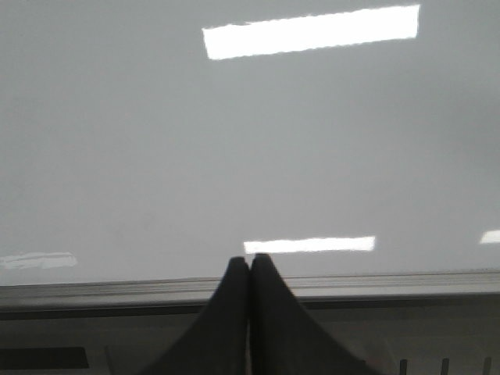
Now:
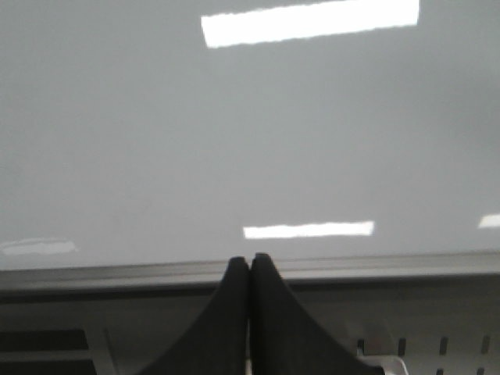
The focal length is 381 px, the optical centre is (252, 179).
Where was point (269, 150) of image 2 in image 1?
[270, 164]
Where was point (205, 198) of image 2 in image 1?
[207, 212]
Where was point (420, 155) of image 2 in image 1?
[422, 169]
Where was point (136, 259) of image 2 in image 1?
[137, 275]
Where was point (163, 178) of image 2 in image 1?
[165, 193]
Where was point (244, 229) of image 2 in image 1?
[246, 244]
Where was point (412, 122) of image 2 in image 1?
[413, 135]
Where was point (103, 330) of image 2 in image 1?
[105, 345]
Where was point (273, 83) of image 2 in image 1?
[274, 97]
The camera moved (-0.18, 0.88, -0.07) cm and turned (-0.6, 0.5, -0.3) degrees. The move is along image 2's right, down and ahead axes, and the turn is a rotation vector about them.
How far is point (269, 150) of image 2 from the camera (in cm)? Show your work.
Match in image 1: (270, 164)
Lens distortion: small
Without the rotation = (270, 164) rotated by (0.6, -0.5, 0.3) degrees = (267, 160)
Disparity in y = 160 − 150 = 10 px
Pixels from centre = 160 − 179 = -19 px
Depth = (focal length × move down − pixels from centre × move ahead) / disparity = (381 × 0.88 − (-19) × (-0.07)) / 10 = (335.28 − 1.33) / 10 = 333.95 / 10 = 33.4 cm
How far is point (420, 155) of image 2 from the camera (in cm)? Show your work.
Match in image 1: (422, 169)
Lens distortion: small
Without the rotation = (422, 169) rotated by (0.6, -0.5, 0.3) degrees = (418, 166)
Disparity in y = 166 − 155 = 11 px
Pixels from centre = 166 − 179 = -13 px
Depth = (focal length × move down − pixels from centre × move ahead) / disparity = (381 × 0.88 − (-13) × (-0.07)) / 11 = (335.28 − 0.91) / 11 = 334.37 / 11 = 30.4 cm
